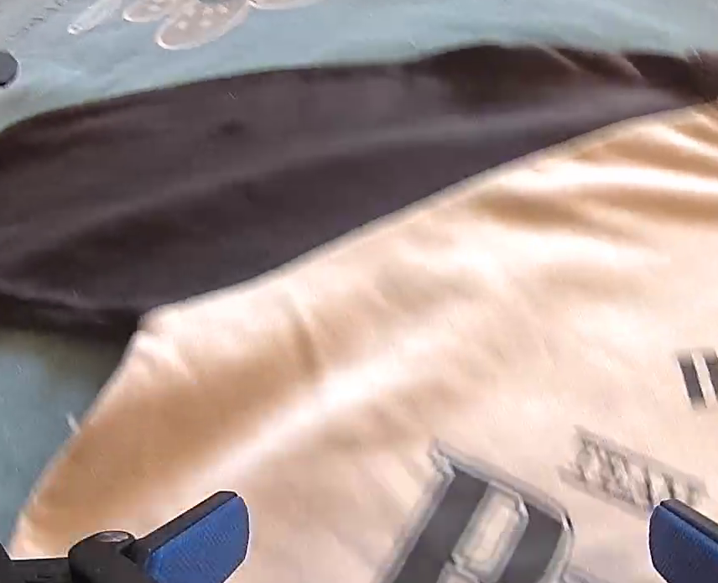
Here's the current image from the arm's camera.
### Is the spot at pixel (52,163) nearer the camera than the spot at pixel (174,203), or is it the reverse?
the spot at pixel (174,203)

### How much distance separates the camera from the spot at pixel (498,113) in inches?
9.9 inches

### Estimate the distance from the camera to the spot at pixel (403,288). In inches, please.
8.1 inches

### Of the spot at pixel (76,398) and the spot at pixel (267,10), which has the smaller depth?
the spot at pixel (76,398)

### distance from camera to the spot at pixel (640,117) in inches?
9.5 inches

